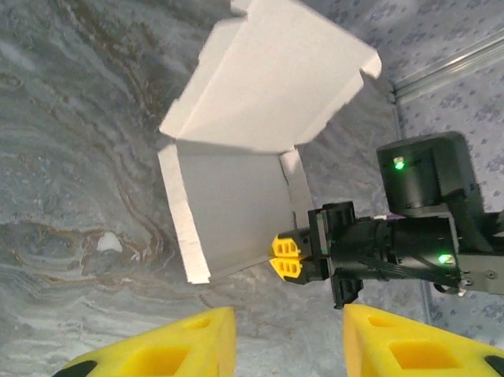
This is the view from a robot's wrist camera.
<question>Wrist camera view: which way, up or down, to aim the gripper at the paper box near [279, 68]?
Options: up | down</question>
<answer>up</answer>
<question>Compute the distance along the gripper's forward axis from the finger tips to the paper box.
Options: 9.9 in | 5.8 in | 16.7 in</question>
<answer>9.9 in</answer>
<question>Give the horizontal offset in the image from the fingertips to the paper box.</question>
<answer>left by 0.3 in</answer>
